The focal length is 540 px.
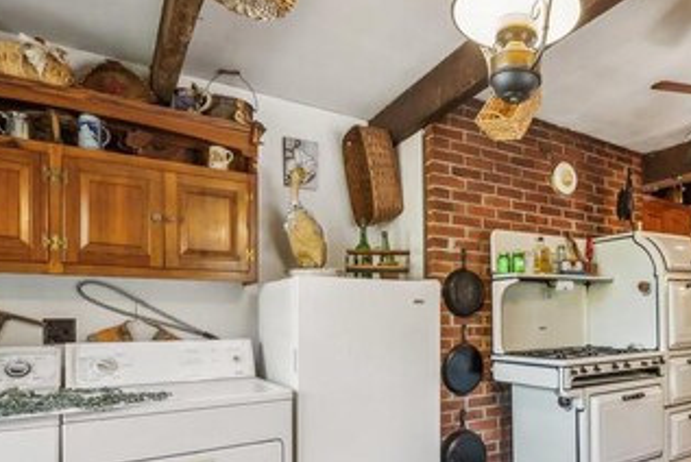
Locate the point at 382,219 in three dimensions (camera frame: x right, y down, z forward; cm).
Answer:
(25, -5, 320)

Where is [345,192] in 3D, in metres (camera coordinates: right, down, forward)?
(0.05, -0.20, 3.37)

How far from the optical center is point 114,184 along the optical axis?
2.61 metres

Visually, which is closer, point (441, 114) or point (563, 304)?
point (441, 114)

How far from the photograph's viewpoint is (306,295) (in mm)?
2528

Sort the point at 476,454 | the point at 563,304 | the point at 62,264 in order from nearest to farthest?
the point at 62,264 → the point at 476,454 → the point at 563,304

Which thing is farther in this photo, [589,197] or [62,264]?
[589,197]

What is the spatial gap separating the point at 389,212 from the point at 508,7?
1.98m

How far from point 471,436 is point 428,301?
898 millimetres

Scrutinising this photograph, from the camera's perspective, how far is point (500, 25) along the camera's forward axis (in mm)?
1222

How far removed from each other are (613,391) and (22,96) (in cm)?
294

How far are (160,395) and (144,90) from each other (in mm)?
1378

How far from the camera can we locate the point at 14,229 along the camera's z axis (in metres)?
2.43

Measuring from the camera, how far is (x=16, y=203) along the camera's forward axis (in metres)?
2.45

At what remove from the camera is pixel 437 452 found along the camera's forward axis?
2643mm

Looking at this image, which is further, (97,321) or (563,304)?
(563,304)

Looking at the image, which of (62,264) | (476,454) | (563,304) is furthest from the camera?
(563,304)

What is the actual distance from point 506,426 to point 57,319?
7.84ft

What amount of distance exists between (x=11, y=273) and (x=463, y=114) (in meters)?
2.29

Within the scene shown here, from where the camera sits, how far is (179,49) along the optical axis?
249cm

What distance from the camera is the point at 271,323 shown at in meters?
2.82

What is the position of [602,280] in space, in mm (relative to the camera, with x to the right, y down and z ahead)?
(1747, 317, 3347)

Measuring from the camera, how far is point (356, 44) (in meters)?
2.69
